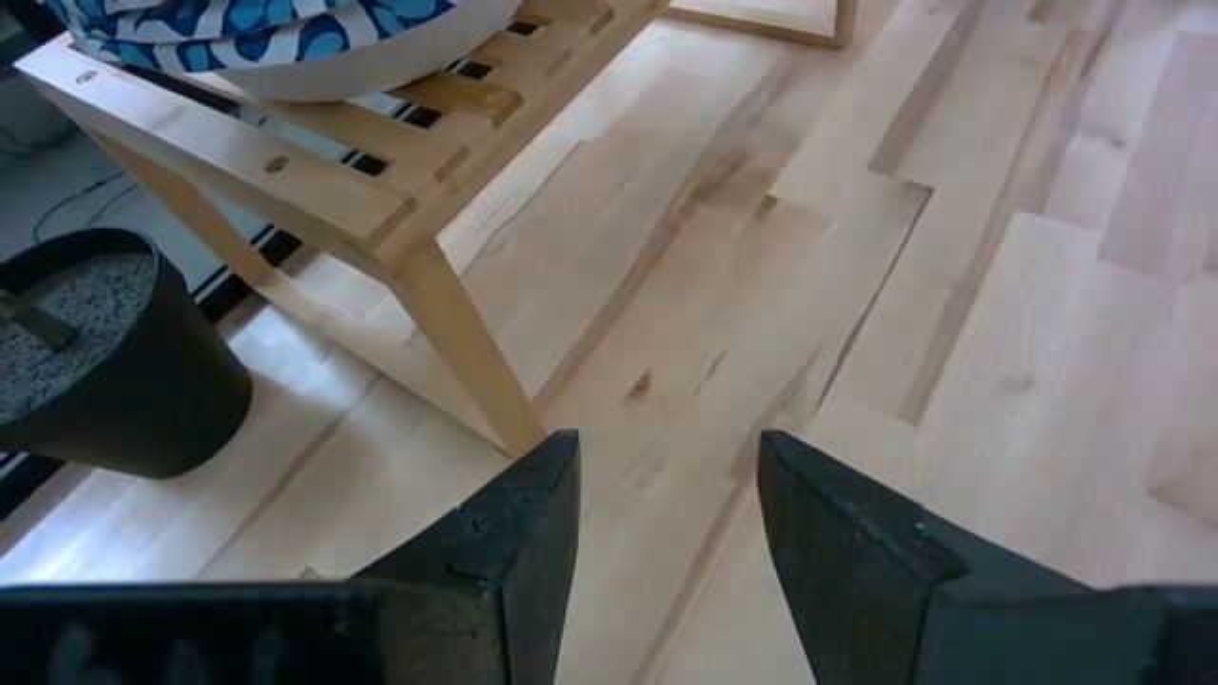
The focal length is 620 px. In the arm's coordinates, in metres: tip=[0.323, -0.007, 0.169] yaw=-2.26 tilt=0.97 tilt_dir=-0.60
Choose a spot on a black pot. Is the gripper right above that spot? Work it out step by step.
Black pot: pixel (105, 362)
Where the gripper would land: (695, 644)
Error right in the image ≈ -0.248 m
Error up in the image ≈ 0.101 m
Image right, in the arm's axes = (cos(yaw), sin(yaw)) = (cos(-2.26), sin(-2.26)) = (-0.636, -0.772)
Image up, in the arm's axes = (-sin(yaw), cos(yaw)) = (0.772, -0.636)
Move = error right × image right + error up × image up = -0.248 × (-0.636, -0.772) + 0.101 × (0.772, -0.636) = (0.236, 0.127) m
Target = tip + move = (0.323, -0.007) + (0.236, 0.127) = (0.559, 0.120) m
Length of the move = √(0.236² + 0.127²) = 0.268 m
Lined up (within 0.02 m)? 0.268 ≥ 0.02, so no
